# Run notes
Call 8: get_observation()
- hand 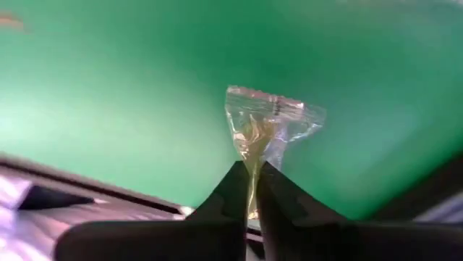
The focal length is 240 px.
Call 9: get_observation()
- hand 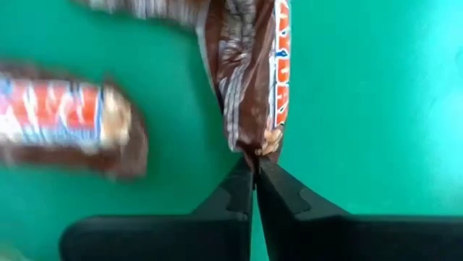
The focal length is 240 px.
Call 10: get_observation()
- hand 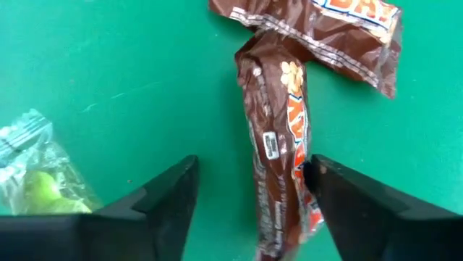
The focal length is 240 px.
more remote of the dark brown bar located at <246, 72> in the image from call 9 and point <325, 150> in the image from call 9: point <325, 150> in the image from call 9
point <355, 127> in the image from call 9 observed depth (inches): 5.4
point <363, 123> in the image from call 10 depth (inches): 4.6
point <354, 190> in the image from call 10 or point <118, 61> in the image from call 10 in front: point <354, 190> in the image from call 10
